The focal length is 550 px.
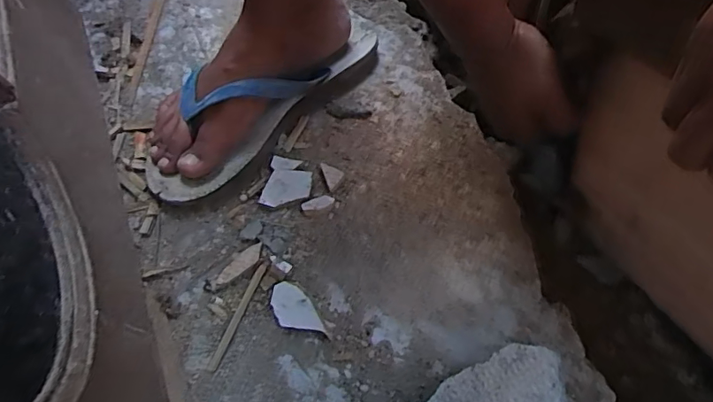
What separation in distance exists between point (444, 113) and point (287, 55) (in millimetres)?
155

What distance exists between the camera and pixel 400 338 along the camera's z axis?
40.5 centimetres

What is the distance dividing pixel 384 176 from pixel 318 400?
0.194m

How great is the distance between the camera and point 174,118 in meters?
0.475

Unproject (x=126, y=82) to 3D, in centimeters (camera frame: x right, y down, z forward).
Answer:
(-22.5, -11.6, 54.1)

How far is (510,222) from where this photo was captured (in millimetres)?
453

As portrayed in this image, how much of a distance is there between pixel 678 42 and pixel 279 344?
12.24 inches

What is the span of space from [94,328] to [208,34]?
1.178 ft

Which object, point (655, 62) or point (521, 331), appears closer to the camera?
point (655, 62)

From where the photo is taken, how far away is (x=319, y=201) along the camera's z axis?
46.3 cm

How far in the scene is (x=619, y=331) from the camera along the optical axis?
0.448 m

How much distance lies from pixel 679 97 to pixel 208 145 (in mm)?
340

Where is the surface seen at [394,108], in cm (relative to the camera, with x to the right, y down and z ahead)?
(3.6, -8.8, 52.4)

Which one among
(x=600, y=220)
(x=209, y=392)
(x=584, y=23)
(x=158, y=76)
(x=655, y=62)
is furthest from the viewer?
(x=158, y=76)

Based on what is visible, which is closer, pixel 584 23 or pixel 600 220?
pixel 584 23

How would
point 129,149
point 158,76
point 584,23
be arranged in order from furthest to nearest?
point 158,76
point 129,149
point 584,23

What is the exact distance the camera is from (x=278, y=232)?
445mm

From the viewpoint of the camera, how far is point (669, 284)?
14.72 inches

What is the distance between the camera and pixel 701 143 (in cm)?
24.0

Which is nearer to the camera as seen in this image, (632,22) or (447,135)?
(632,22)

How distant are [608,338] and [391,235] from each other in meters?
0.192

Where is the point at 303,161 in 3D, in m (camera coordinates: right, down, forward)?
(-0.046, -0.035, 0.486)

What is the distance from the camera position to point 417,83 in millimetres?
540
